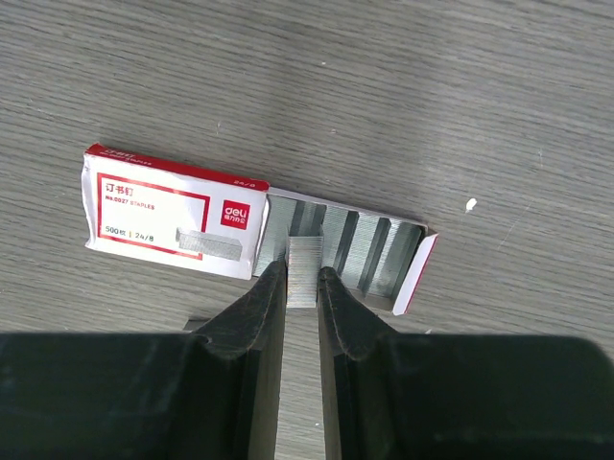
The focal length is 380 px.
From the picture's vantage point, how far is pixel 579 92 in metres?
0.131

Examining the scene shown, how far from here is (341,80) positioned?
0.133 meters

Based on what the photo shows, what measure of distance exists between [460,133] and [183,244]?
4.44 inches

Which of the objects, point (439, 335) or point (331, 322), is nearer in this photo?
point (439, 335)

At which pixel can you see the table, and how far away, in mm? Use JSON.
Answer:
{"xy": [432, 86], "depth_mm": 132}

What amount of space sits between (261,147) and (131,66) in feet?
0.178

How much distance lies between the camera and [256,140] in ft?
0.466

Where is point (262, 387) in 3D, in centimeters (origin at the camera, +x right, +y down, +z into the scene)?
(-0.9, 2.9, 6.9)

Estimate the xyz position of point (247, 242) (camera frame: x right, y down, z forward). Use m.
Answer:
(-0.024, 0.005, 0.145)

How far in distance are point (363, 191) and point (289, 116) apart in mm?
40

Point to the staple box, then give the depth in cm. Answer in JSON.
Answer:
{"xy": [177, 225], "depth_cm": 14.4}

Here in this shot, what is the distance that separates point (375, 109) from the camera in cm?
13.6

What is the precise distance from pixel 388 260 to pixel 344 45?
0.274 ft

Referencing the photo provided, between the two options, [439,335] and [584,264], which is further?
[584,264]

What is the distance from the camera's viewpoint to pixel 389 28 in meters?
0.126

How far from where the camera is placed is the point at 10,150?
148 mm

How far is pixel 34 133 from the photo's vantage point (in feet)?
0.476

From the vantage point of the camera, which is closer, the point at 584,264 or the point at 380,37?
the point at 380,37

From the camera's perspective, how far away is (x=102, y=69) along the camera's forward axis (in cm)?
13.5
